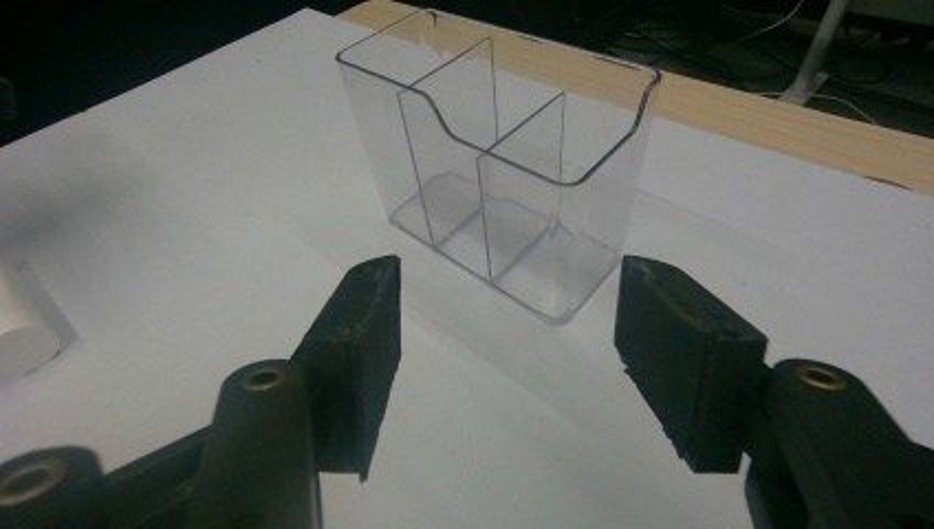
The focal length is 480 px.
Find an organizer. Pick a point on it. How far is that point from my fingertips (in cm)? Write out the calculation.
Where the fingertips would meet: at (504, 291), depth ≈ 11.2 cm
Organizer: at (503, 146), depth ≈ 19.4 cm
Ahead = object depth - fingertip depth = 19.4 - 11.2 = 8.2 cm
Right of the fingertips ≈ 0.6 cm
Down from the fingertips ≈ -5.4 cm
Distance = √(ahead² + right² + down²) = √(8.2² + 0.6² + (-5.4)²) = 9.8 cm
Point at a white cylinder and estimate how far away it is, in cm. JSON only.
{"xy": [29, 342], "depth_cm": 23.8}
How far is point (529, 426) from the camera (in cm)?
19.5
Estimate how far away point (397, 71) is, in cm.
23.5
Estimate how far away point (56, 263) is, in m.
0.291
